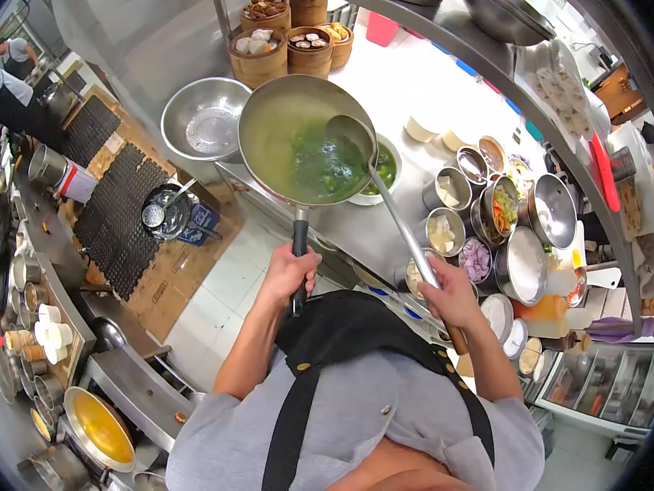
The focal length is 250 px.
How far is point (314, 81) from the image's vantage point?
1.373 ft

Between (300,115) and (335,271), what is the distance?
0.676 m

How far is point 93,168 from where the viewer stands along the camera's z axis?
129.3cm

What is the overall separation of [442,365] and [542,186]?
0.617 meters

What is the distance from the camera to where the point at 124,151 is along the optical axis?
135.2cm

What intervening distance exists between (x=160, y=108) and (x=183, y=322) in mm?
1230

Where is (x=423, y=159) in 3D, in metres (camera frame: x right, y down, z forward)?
(0.299, -0.260, 0.709)

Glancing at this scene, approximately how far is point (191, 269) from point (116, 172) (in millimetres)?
1001

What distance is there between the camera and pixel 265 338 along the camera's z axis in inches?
14.53

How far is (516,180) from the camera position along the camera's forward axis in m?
0.662

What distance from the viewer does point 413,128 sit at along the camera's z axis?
704 mm

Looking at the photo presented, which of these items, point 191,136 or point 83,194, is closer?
point 191,136

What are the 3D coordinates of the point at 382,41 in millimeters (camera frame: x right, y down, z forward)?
(525, -1802, 1675)

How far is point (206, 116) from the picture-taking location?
569 millimetres

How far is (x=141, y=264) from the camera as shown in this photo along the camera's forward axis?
1.284 metres

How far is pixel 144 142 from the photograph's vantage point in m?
1.403

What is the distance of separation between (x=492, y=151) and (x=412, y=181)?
332mm

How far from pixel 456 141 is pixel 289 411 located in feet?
2.694

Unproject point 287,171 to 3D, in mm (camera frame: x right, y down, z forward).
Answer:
(-81, -152, 502)
